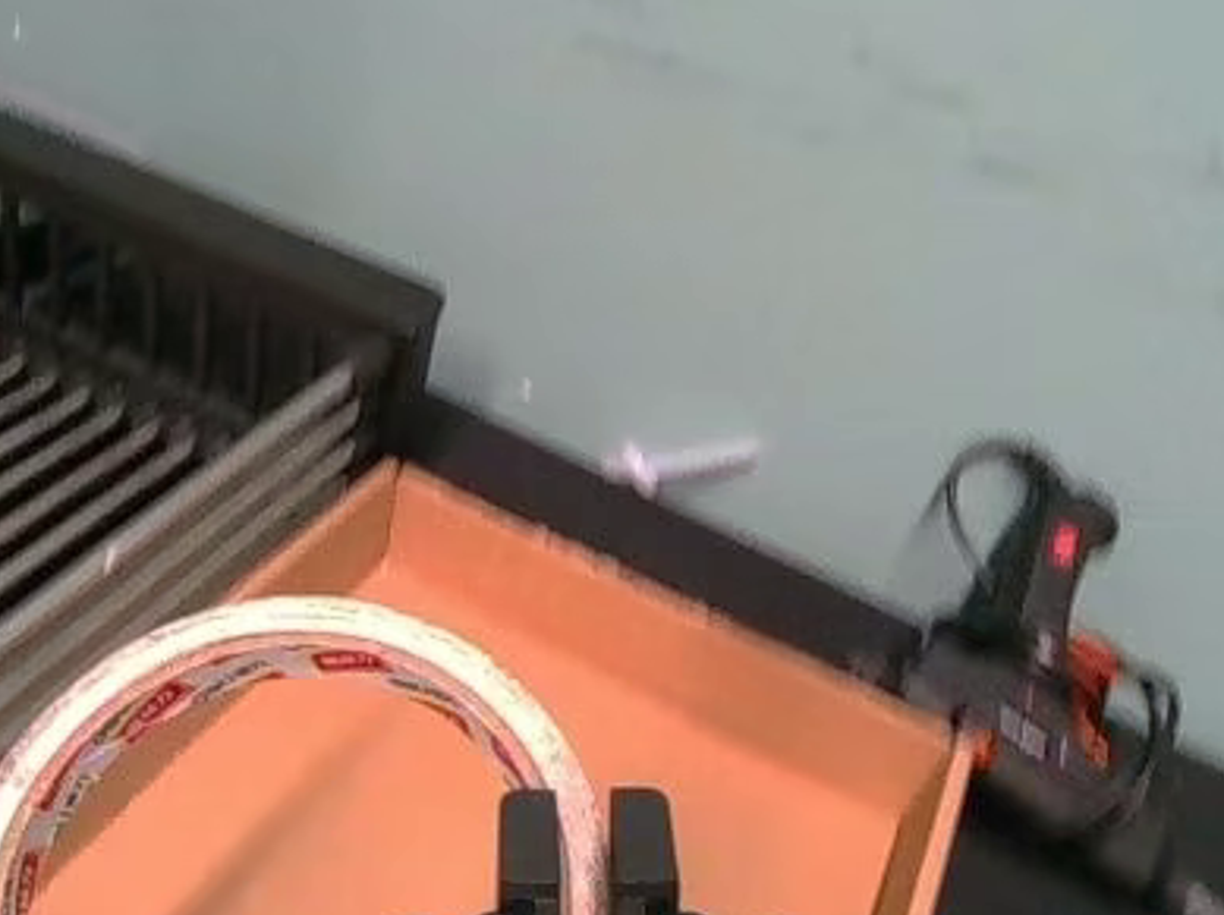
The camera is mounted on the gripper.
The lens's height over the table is 284 millimeters.
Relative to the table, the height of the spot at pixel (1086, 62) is 203 millimeters.
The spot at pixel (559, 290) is 63 millimeters above the table.
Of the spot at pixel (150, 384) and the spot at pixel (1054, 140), the spot at pixel (1054, 140) is higher.
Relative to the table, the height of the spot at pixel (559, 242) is 82 millimeters.
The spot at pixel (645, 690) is 0 millimeters above the table.
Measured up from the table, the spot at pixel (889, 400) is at 75 millimeters.
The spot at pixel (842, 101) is 169 millimeters above the table.
